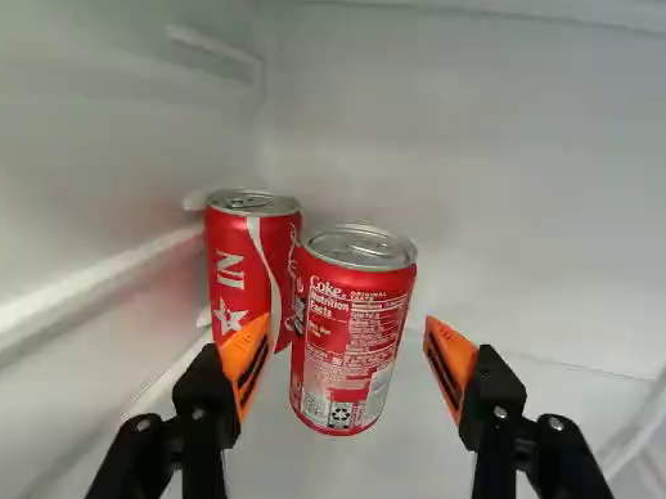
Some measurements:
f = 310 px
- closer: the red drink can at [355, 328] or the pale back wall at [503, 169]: red drink can
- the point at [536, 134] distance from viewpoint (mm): 206
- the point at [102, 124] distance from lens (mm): 132
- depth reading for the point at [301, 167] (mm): 251
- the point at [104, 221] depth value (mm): 140
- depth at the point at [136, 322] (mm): 163
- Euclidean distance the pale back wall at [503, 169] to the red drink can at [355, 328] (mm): 168
